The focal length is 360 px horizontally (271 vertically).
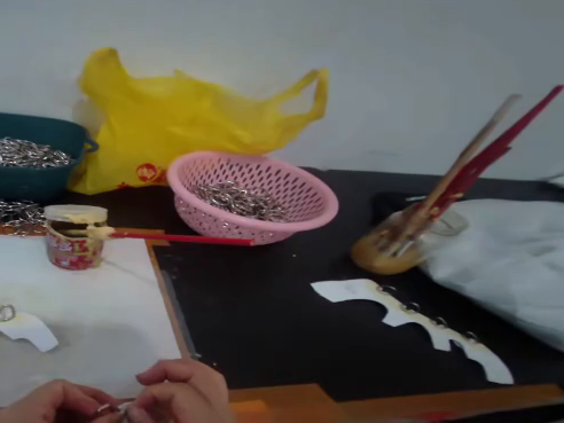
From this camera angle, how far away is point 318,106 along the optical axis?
0.595m

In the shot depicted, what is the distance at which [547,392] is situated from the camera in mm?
509

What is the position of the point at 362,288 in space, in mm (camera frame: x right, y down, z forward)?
(101, 136, 550)

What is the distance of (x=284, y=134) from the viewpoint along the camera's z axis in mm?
609

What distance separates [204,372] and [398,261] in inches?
16.29

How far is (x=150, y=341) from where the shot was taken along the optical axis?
0.320 m

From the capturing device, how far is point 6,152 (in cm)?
43.3

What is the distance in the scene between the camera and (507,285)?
0.575 meters

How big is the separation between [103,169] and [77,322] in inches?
12.30

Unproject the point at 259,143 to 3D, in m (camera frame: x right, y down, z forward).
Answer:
(-0.039, -0.126, 0.598)

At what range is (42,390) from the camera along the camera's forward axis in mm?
156

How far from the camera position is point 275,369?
16.48 inches

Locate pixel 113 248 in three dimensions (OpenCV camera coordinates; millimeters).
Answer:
(-200, 51, 424)

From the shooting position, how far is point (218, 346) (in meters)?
0.399
